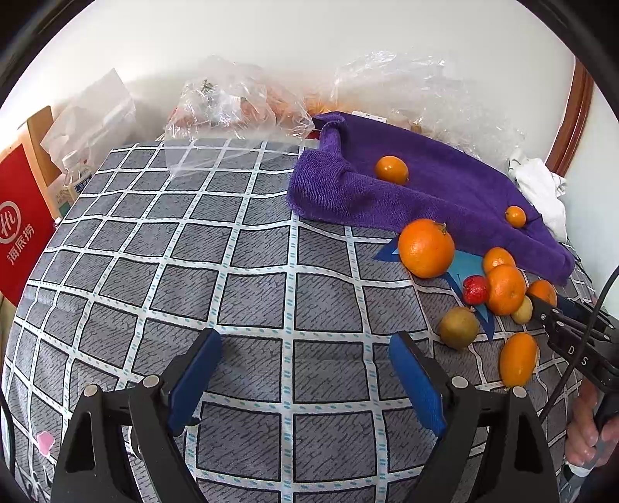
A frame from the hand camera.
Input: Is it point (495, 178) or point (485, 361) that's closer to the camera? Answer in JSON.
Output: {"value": "point (485, 361)"}
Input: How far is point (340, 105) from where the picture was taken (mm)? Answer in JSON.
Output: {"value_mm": 323}
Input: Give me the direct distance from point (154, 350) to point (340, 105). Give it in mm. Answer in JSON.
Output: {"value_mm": 407}
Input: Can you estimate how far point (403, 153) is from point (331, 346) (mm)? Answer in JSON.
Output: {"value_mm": 301}
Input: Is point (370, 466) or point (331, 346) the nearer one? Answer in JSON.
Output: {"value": "point (370, 466)"}
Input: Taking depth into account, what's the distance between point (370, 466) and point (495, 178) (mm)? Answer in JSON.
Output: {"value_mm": 446}
